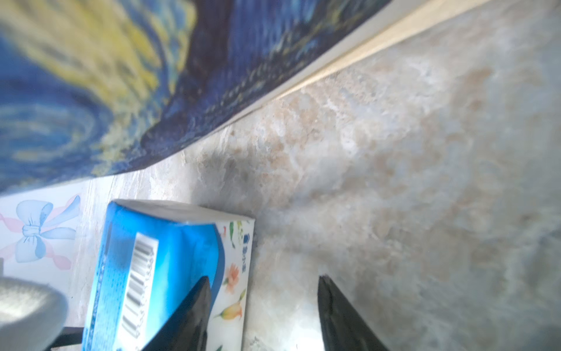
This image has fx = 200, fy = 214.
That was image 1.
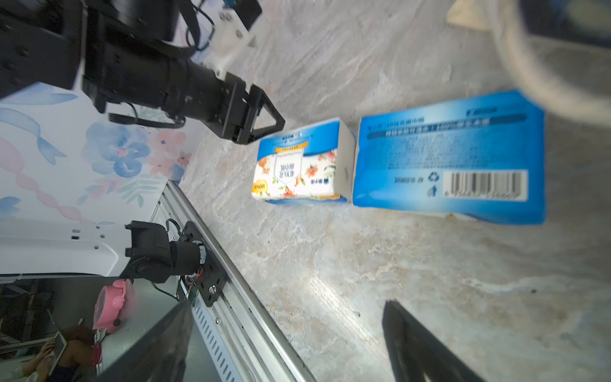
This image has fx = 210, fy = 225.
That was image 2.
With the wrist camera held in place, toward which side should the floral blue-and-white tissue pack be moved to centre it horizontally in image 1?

Right.

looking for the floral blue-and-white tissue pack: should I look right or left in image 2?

Right.

